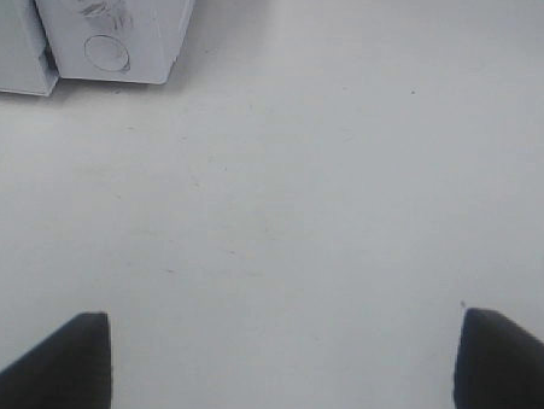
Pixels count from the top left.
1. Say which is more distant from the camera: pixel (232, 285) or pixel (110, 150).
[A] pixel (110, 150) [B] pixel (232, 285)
[A] pixel (110, 150)
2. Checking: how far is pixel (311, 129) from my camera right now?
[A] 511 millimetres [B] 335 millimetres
[A] 511 millimetres
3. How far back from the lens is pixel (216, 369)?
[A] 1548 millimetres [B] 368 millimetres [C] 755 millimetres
[B] 368 millimetres
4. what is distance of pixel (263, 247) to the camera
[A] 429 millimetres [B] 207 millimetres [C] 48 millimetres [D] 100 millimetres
[A] 429 millimetres
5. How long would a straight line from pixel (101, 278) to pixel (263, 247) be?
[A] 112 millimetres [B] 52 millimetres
[A] 112 millimetres
